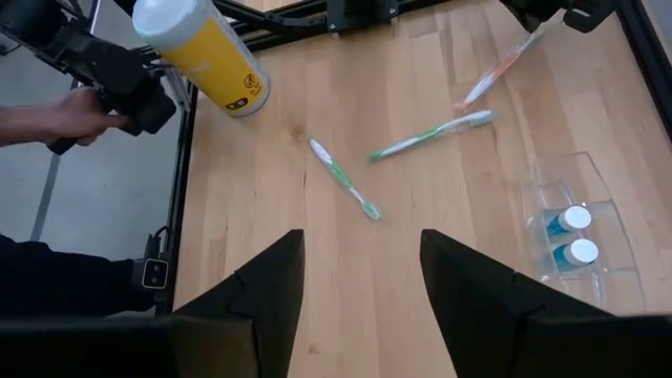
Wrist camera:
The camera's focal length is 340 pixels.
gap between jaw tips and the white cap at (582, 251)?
31.8 cm.

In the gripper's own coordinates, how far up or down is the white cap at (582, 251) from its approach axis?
Down: 11.7 cm.

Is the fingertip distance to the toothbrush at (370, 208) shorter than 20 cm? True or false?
False.

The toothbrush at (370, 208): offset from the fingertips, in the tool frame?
Right: 4.0 cm, down: 14.6 cm, forward: 35.4 cm.

